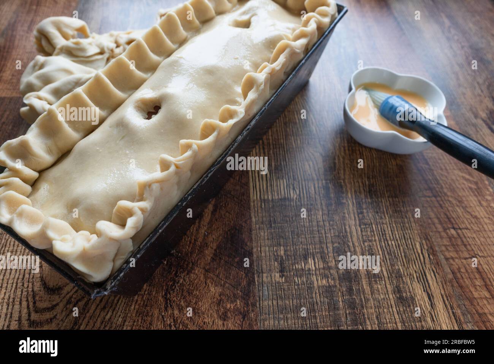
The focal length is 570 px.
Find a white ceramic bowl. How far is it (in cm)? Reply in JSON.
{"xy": [391, 136], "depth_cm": 53.0}
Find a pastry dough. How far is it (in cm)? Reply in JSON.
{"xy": [67, 61], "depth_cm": 54.2}
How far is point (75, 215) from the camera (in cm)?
42.7
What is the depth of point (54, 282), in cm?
47.0
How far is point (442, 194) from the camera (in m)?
0.54
